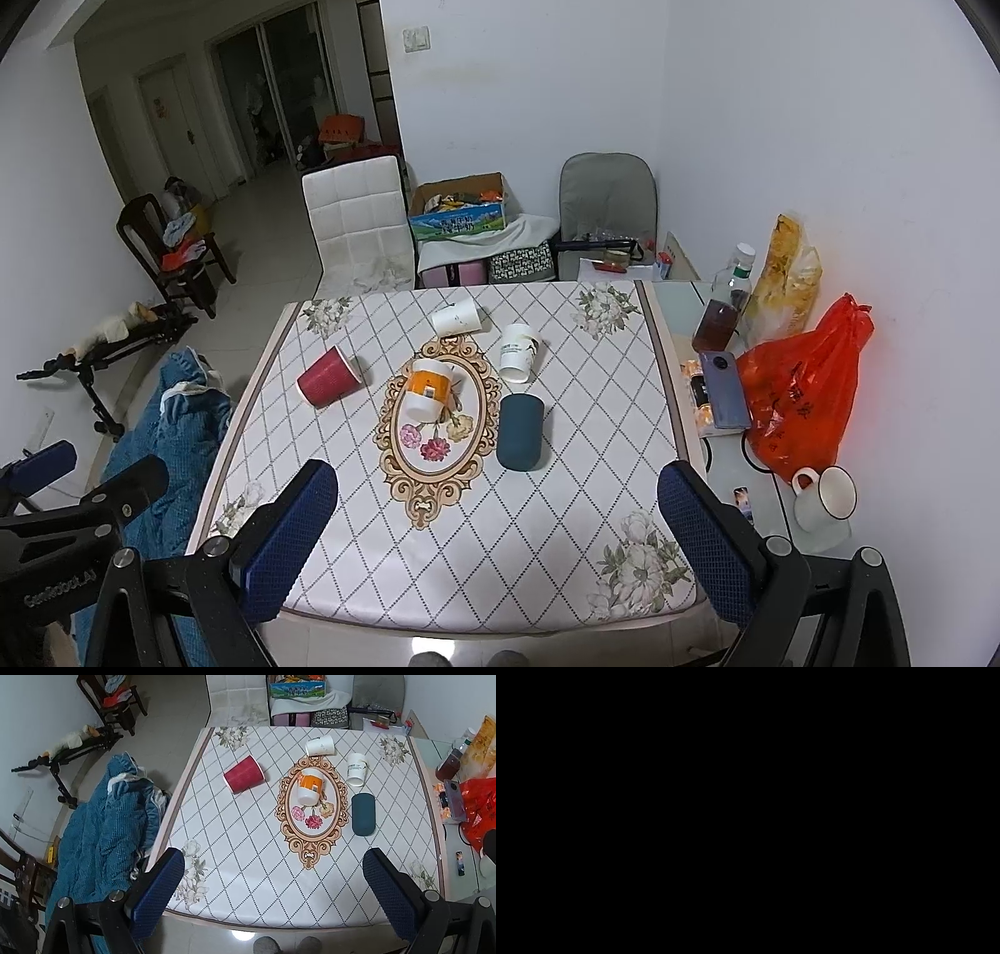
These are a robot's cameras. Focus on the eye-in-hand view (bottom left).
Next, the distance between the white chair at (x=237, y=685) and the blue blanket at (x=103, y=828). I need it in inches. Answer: around 46 inches
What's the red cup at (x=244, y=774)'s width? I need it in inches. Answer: around 4 inches
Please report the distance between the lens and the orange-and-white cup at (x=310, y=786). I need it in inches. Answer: around 23 inches
